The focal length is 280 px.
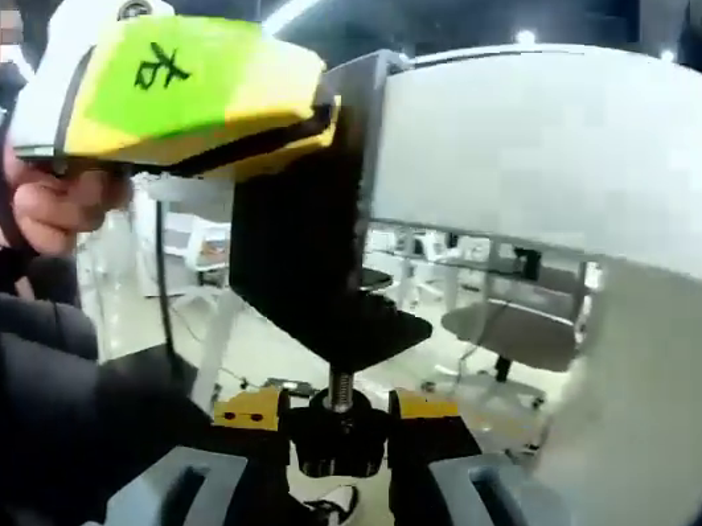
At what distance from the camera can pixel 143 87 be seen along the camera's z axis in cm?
2.6

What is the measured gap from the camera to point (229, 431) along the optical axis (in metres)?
0.066

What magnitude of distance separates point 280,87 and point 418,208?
0.023 meters

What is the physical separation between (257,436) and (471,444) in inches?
2.38

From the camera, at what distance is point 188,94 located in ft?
0.090

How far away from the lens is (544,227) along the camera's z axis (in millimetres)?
24

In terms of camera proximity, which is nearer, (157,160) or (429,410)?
(157,160)

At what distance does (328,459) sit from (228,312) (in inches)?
24.92

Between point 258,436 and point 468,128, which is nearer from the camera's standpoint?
point 468,128

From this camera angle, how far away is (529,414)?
0.850 m

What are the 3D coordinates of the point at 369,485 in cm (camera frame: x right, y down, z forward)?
(5.7, 61.7, 59.1)

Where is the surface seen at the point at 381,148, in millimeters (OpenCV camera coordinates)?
(4, -17, 38)

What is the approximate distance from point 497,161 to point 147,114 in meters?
0.046

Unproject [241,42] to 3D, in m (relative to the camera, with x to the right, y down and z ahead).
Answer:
(-0.014, -0.029, 0.026)

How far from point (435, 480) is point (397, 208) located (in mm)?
61

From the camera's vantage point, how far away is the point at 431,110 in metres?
0.032

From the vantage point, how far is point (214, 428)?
6.6 centimetres

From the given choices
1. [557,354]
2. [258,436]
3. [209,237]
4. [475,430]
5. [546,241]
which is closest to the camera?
[546,241]

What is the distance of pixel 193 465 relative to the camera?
0.155 feet

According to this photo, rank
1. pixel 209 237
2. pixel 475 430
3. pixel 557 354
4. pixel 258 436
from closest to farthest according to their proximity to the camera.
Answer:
pixel 258 436 → pixel 557 354 → pixel 475 430 → pixel 209 237

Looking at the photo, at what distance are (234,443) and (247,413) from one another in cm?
1.6

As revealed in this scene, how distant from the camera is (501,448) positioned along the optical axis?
701 mm

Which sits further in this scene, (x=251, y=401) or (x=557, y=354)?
(x=557, y=354)
